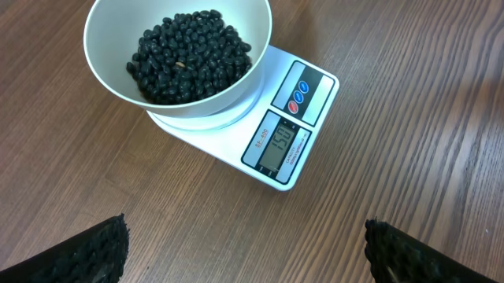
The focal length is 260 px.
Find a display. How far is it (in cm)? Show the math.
Position in the image: (272, 158)
Opposite edges: (267, 168), (287, 128)
Apparent size = sqrt((287 - 267)**2 + (168 - 128)**2) = 45 px
True size ~ 5.0 cm
Depth = focal length * true size / apparent size = 260 * 5.0 / 45 = 28.9 cm
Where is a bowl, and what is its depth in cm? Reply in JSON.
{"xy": [120, 18], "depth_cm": 25.7}
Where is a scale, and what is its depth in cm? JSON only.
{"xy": [257, 134], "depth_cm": 27.9}
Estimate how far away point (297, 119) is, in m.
0.288
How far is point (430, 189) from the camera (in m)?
0.282
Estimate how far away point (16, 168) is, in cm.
29.5
